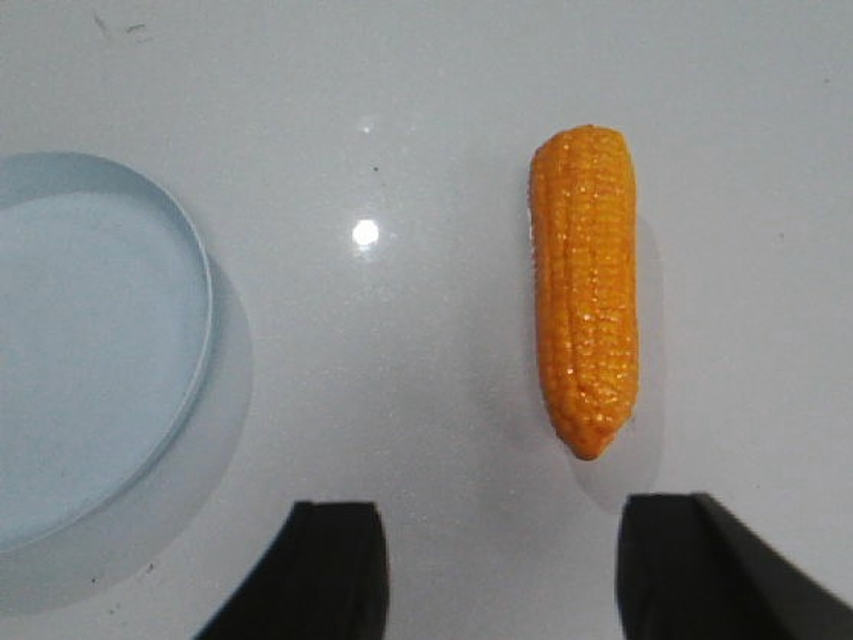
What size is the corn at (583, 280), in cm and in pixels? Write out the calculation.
True size ~ 13.2 cm
Opposite edges: (581, 127), (587, 458)
Apparent size = sqrt((587 - 581)**2 + (458 - 127)**2) = 331 px
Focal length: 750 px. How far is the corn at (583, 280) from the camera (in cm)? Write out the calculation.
Distance from the camera = focal length * true size / apparent size = 750 * 13.2 / 331 = 29.9 cm
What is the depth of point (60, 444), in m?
0.321
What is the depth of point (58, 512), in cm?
31.2
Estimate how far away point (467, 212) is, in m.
0.343
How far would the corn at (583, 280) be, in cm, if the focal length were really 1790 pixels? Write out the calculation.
Distance from the camera = focal length * true size / apparent size = 1790 * 13.2 / 331 = 71.4 cm
